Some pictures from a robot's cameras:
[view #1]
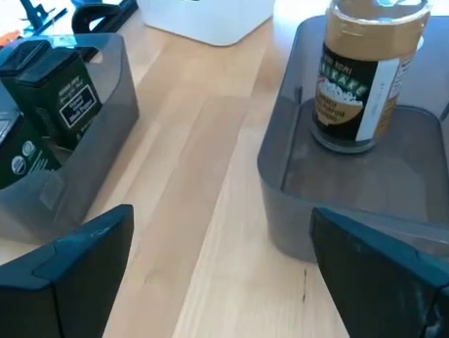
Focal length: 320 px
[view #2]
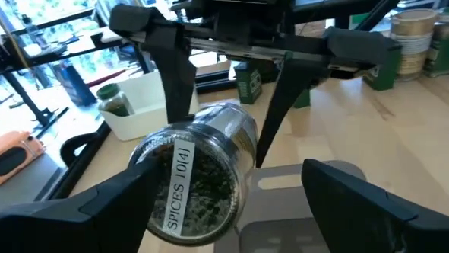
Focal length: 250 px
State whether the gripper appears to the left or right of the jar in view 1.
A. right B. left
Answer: B
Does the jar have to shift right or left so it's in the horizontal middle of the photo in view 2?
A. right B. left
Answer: A
